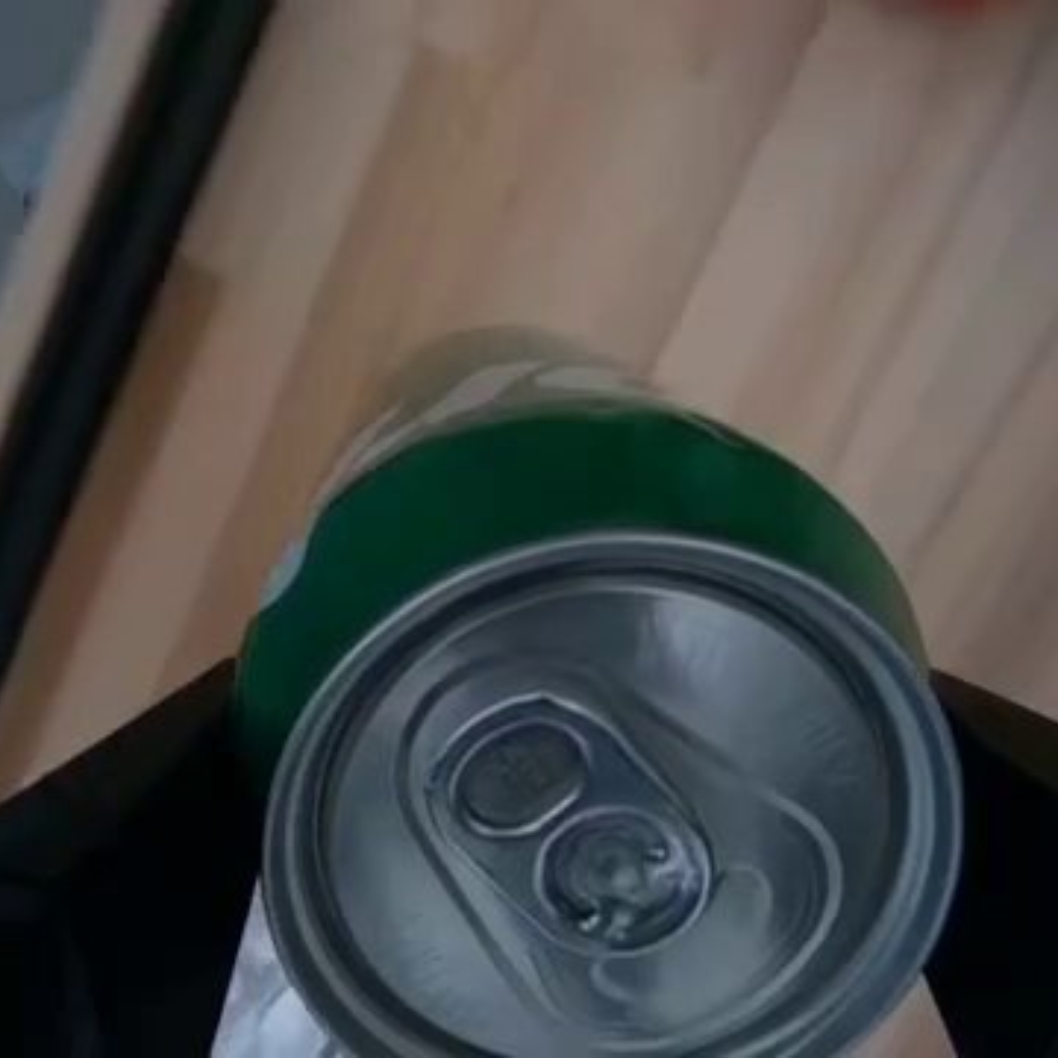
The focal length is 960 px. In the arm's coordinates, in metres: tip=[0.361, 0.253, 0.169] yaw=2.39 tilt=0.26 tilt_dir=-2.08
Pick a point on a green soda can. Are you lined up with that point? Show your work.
Green soda can: at (609, 771)
Going straight down, the gripper lands at: (541, 703)
Error right in the image ≈ 0.004 m
Error up in the image ≈ 0.003 m
Image right, in the arm's axes = (cos(yaw), sin(yaw)) = (cos(2.39), sin(2.39)) = (-0.731, 0.683)
Image up, in the arm's axes = (-sin(yaw), cos(yaw)) = (-0.683, -0.731)
Move = error right * image right + error up * image up = 0.004 * (-0.731, 0.683) + 0.003 * (-0.683, -0.731) = (-0.005, 0.001) m
New position = tip + move = (0.361, 0.253) + (-0.005, 0.001) = (0.356, 0.254) m
Distance to move = sqrt((-0.005)^2 + 0.001^2) = 0.005 m
Lined up (within 0.02 m)? 0.005 < 0.02, so yes
